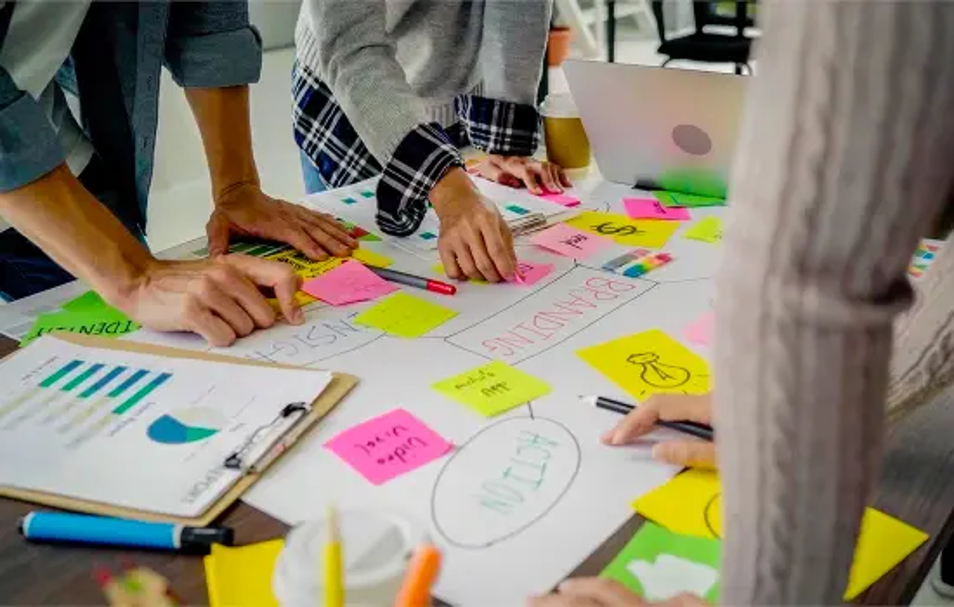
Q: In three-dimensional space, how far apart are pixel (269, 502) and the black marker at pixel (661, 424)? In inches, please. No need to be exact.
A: 11 in.
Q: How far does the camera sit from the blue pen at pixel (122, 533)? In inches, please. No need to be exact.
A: 36 in.
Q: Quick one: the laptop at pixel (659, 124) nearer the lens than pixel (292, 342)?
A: No.
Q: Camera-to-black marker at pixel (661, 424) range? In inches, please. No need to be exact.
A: 40 in.
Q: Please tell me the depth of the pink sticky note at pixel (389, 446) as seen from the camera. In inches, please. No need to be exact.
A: 40 in.
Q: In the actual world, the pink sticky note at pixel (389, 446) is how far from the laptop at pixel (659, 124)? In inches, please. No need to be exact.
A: 24 in.
